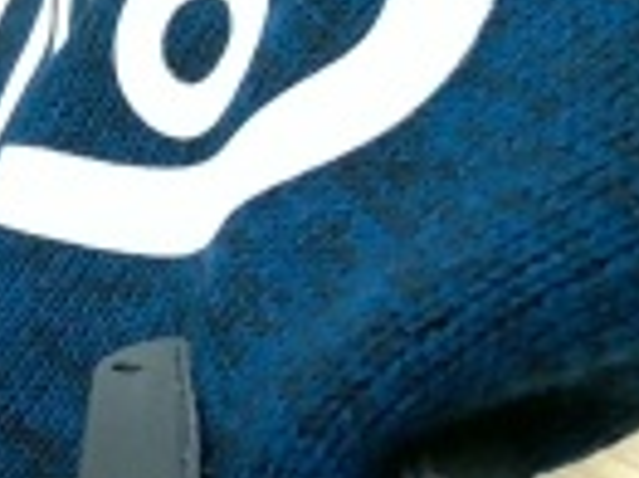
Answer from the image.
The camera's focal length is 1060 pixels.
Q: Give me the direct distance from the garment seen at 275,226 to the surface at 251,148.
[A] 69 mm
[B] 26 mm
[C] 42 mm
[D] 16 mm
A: D
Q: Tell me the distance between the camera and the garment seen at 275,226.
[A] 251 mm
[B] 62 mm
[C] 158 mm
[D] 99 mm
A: D
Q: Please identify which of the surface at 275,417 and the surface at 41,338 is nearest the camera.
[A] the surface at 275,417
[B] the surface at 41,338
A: A
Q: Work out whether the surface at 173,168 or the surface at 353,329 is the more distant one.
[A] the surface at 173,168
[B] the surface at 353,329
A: A
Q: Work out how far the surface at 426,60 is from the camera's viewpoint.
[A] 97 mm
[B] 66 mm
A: A
